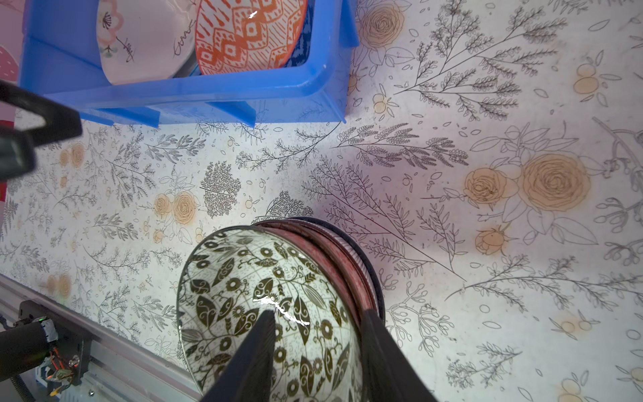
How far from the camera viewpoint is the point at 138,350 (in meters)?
0.302

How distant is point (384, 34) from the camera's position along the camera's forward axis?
207 mm

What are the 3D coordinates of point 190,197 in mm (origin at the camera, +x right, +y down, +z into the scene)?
(-160, 2, 282)

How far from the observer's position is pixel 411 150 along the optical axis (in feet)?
0.639

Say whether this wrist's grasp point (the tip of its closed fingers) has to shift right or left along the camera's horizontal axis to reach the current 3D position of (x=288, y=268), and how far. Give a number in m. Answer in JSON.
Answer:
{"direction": "left", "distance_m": 0.020}

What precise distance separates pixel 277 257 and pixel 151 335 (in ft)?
0.876

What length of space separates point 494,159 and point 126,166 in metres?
0.446

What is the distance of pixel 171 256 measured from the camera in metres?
0.289

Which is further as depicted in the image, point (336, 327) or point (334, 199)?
point (334, 199)

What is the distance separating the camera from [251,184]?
0.251m

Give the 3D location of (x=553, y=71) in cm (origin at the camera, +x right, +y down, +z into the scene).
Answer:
(17.1, -8.4, 16.4)

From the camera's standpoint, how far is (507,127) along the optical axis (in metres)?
0.172

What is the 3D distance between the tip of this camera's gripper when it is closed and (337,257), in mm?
33

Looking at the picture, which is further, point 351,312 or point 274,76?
point 274,76

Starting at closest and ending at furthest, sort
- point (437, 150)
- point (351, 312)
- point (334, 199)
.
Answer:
1. point (351, 312)
2. point (437, 150)
3. point (334, 199)

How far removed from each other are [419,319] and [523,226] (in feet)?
0.336

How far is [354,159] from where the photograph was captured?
0.694 feet

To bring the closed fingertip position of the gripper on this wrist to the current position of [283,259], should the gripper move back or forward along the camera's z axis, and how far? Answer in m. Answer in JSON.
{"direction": "forward", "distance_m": 0.065}

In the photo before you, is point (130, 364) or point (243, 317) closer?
point (243, 317)

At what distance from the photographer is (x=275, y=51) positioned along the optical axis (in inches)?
8.94

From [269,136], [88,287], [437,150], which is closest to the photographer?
[437,150]

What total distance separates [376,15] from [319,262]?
8.72 inches

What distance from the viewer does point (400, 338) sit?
191 mm

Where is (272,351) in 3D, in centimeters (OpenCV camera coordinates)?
(-1.9, 6.0, 9.2)

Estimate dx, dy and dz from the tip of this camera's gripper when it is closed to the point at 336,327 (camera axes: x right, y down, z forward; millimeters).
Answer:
(13, 28, 49)

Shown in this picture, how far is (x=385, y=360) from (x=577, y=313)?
18.1 cm

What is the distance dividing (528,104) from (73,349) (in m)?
0.614
